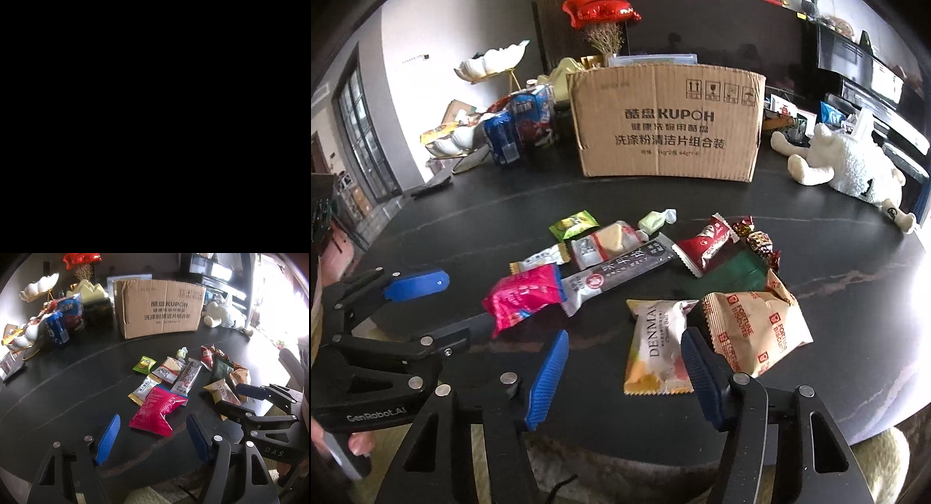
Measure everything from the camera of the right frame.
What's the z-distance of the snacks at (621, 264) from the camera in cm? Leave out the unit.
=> 19.4
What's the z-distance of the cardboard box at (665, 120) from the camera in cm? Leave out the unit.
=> 23.5
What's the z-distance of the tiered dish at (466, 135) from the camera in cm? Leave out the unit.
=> 35.5
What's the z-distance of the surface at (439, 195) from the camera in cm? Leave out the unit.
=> 39.3
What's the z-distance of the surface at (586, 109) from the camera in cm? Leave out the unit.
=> 23.5
